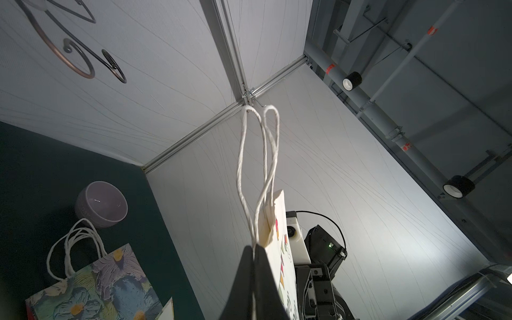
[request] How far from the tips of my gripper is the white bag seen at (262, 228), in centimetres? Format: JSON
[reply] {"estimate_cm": 2.4}
